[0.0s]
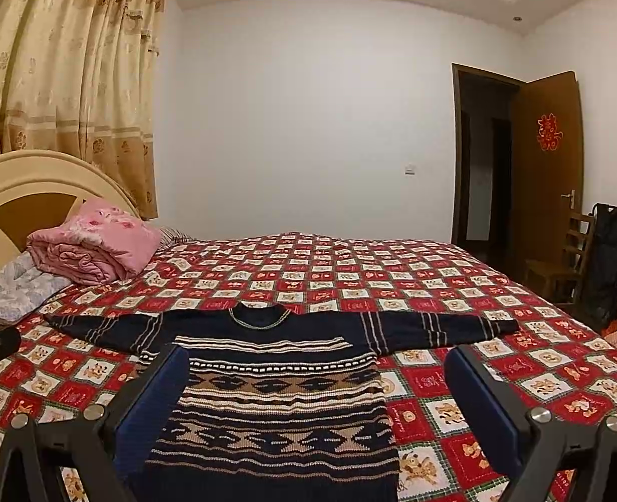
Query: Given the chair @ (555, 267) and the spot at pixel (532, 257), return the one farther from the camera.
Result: spot at pixel (532, 257)
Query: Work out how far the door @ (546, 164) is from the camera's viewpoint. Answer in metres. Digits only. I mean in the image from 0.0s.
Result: 2.03
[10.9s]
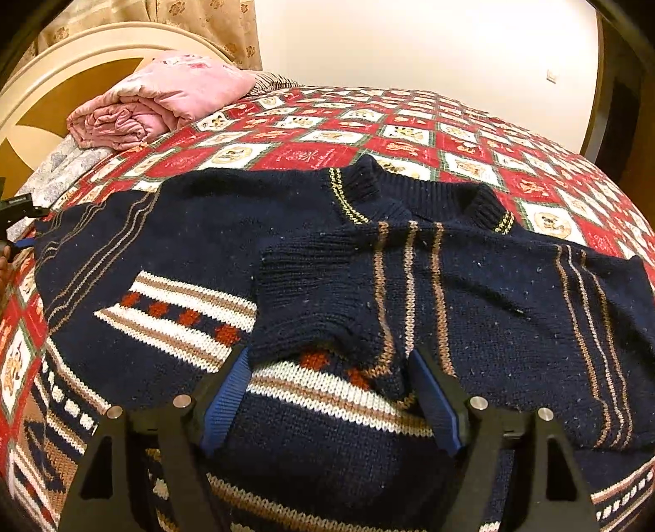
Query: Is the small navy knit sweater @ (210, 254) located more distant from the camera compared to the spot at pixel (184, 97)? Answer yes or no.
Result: No.
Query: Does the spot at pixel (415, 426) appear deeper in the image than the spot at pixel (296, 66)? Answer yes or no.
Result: No.
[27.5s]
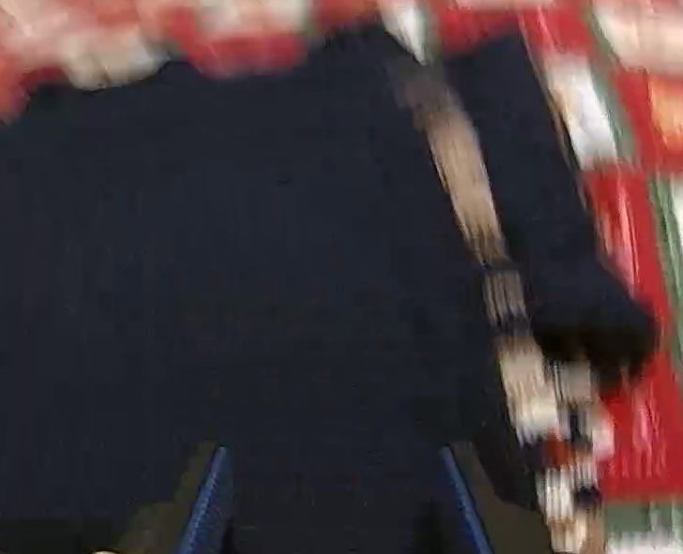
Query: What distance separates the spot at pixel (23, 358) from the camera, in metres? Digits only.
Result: 0.20
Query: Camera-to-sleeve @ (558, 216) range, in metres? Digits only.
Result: 0.19
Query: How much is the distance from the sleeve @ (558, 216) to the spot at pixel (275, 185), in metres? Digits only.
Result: 0.11
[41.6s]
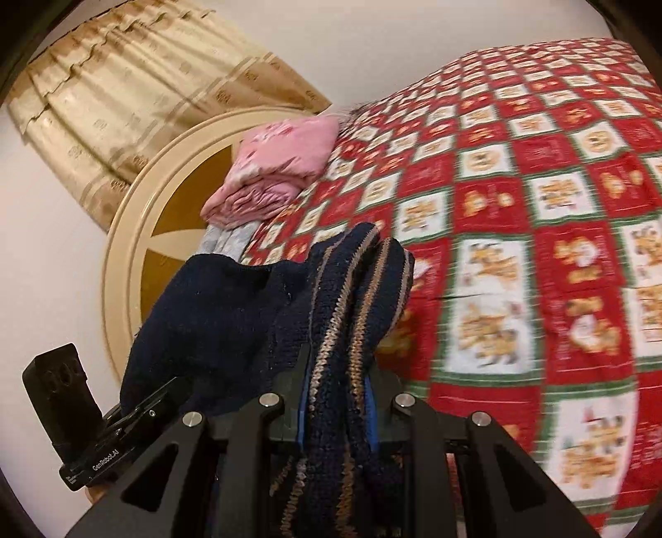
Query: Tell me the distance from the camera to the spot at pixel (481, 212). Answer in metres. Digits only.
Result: 0.25
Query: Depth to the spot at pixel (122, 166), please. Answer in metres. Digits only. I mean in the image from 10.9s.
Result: 0.34
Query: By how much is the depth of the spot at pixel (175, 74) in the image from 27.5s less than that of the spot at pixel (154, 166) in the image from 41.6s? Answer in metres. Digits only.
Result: 0.47
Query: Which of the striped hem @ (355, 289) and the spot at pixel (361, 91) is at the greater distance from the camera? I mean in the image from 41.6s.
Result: spot at pixel (361, 91)
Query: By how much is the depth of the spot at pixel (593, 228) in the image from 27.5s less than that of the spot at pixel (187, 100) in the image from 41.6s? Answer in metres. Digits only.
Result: 0.66
